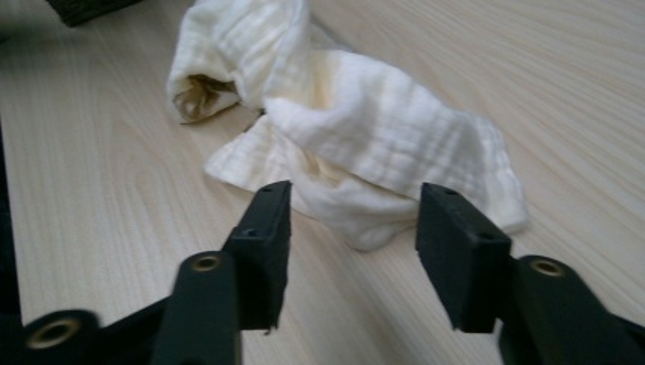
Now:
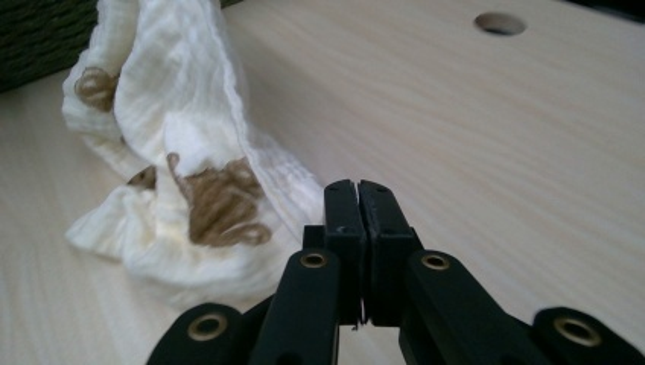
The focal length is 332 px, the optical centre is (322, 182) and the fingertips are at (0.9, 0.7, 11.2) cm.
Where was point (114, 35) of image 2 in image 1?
out of view
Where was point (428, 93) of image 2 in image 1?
[608, 20]
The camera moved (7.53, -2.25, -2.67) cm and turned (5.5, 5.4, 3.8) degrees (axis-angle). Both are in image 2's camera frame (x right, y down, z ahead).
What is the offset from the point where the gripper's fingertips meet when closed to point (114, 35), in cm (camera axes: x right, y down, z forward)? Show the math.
Match in image 1: out of view, so can't triangulate
Estimated depth ≈ 20.0 cm
Right of the camera = (x - centre x) * depth / focal length = (114 - 322) * 20.0 / 332 = -12.5 cm
Down from the camera = (y - centre y) * depth / focal length = (35 - 182) * 20.0 / 332 = -8.9 cm
Offset = (right, down, depth) - fingertips = (-12.5, -8.9, 20.0) - (0.9, 0.7, 11.2) = (-13.4, -9.6, 8.8) cm
Between the fingers? no
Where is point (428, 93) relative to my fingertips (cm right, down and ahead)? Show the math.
Match in image 1: (608, 20)
Lens distortion: small
With the camera's turn undone = (608, 20) rotated by (-5.5, -5.4, -3.8) degrees = (539, 52)
Disparity in x = 539 - 428 = 111 px
Pixels from centre = 539 - 322 = 217 px
Depth = (focal length * move right - pixels from centre * move ahead) / disparity = (332 * 7.53 - 217 * (-2.67)) / 111 = (2499.96 - (-579.39)) / 111 = 3079.35 / 111 = 27.7 cm
Right of the camera = (x - centre x) * depth / focal length = (428 - 322) * 27.7 / 332 = 8.8 cm
Down from the camera = (y - centre y) * depth / focal length = (93 - 182) * 27.7 / 332 = -7.4 cm
Offset = (right, down, depth) - fingertips = (8.8, -7.4, 27.7) - (0.9, 0.7, 11.2) = (7.9, -8.1, 16.5) cm
Between the fingers? no
